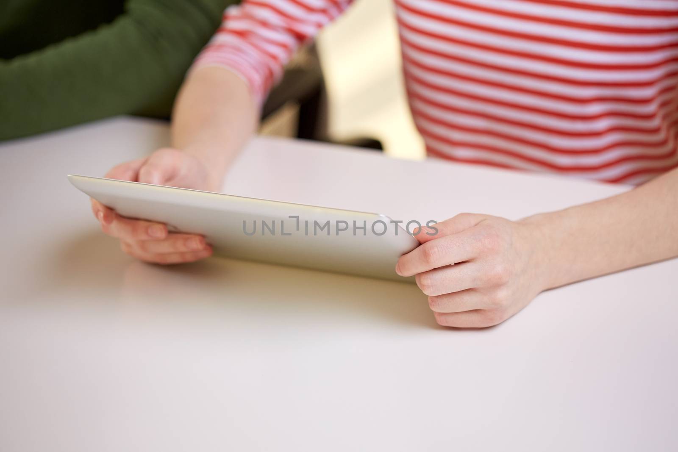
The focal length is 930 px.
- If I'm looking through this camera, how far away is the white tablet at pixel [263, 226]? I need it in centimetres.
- Around 60.0cm
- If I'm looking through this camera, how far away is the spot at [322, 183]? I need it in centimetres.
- Around 76.3cm
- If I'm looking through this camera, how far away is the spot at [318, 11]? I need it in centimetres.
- Around 88.7cm
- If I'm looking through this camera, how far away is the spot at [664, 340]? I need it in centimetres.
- Around 62.5cm
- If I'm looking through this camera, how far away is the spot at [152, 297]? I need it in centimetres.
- Around 66.6cm
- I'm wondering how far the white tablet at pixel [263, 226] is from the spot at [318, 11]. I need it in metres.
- Around 0.353m
